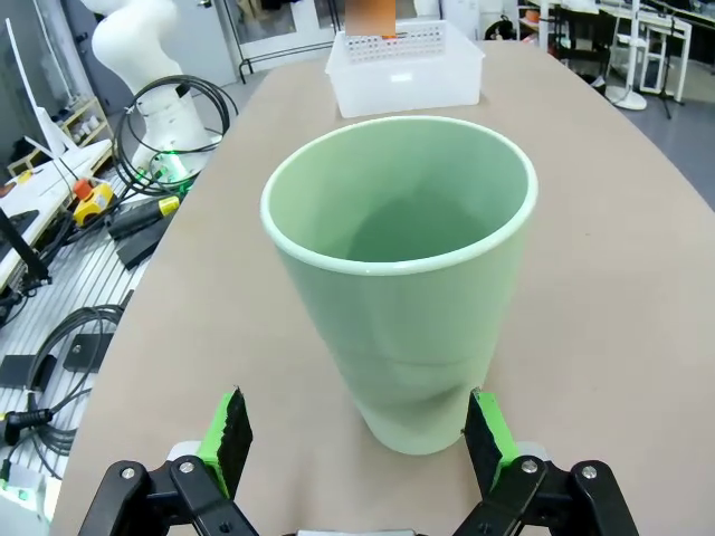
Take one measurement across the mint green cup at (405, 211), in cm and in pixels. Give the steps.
True size ~ 11.1 cm
Edges: (360, 123), (487, 370)
Apparent size = sqrt((487 - 360)**2 + (370 - 123)**2) = 278 px
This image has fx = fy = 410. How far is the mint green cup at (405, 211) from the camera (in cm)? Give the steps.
Depth = focal length * true size / apparent size = 410 * 11.1 / 278 = 16.4 cm
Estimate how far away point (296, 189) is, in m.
0.142
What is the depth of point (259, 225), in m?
0.390
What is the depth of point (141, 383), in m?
0.276
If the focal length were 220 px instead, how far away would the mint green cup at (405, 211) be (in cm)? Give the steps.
Depth = focal length * true size / apparent size = 220 * 11.1 / 278 = 8.8 cm
